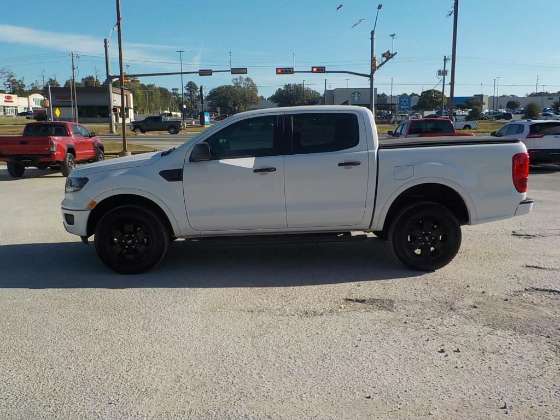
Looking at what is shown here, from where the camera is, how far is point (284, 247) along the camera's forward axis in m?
7.30

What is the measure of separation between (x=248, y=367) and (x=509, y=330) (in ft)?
7.66

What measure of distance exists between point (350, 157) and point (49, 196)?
926cm

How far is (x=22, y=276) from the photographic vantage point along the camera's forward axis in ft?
19.7

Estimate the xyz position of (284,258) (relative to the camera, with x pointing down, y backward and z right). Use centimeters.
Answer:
(66, -670, 6)

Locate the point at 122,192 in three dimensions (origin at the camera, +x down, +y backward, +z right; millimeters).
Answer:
(-204, -5867, -1865)

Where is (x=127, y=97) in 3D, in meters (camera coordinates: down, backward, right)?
(-16.51, -72.94, -22.38)

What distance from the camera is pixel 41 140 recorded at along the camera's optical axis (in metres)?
15.0

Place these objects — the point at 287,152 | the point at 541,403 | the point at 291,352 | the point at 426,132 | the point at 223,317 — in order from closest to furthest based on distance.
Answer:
the point at 541,403 < the point at 291,352 < the point at 223,317 < the point at 287,152 < the point at 426,132

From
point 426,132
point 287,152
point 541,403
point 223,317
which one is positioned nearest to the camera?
point 541,403

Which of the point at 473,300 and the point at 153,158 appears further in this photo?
the point at 153,158

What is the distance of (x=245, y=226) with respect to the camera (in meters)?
5.91

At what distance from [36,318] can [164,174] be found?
2.05m

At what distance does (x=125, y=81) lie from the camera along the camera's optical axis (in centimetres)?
3045

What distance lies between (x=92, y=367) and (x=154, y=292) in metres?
1.67

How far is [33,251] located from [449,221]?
18.9 feet

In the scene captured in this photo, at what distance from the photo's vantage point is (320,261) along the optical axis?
21.6 ft

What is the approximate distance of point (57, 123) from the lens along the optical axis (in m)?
16.6

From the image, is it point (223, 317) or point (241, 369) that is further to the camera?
point (223, 317)

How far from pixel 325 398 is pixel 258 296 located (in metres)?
2.07

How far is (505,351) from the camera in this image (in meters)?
3.97

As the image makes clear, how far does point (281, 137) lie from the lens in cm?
590

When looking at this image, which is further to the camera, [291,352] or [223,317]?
[223,317]
